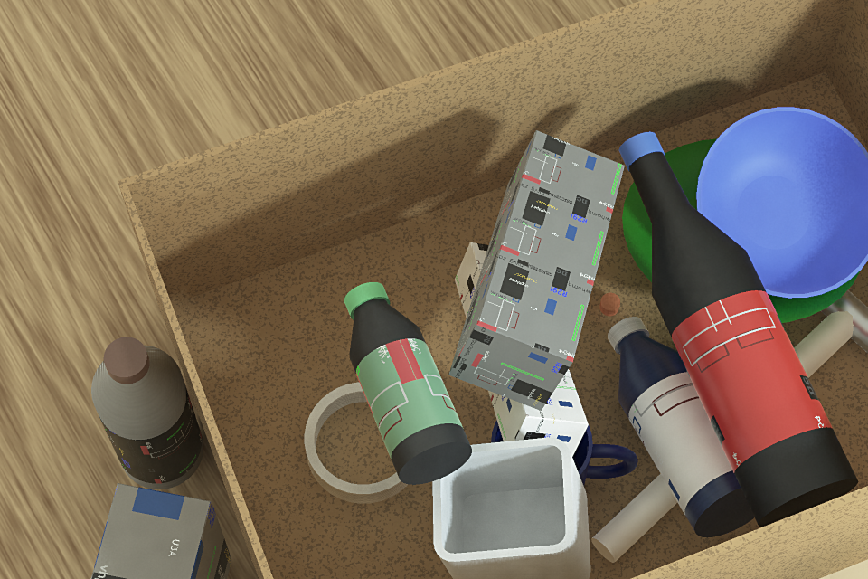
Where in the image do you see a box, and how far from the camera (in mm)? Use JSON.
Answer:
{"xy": [538, 272], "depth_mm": 1342}

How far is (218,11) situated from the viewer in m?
1.68

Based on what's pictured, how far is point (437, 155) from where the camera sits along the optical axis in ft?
4.96

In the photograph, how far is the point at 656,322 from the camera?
5.118 feet

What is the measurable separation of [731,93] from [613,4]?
140mm

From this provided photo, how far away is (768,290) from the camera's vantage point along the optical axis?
4.897 ft

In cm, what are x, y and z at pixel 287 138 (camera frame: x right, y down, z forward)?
(-10.5, -10.8, 139.6)

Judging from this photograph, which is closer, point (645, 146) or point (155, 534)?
point (155, 534)

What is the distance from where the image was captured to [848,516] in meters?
1.31

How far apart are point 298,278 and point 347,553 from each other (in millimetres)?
233

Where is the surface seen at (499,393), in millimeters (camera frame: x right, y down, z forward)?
(46, 72, 1358)

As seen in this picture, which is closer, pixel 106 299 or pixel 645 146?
pixel 645 146

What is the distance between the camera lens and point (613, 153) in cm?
162.1

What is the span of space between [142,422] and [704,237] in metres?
0.42

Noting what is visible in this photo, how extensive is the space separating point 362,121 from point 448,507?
287mm

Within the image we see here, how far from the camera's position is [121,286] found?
1.58 metres

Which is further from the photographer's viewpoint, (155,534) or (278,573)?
(278,573)

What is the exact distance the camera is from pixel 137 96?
1646 mm
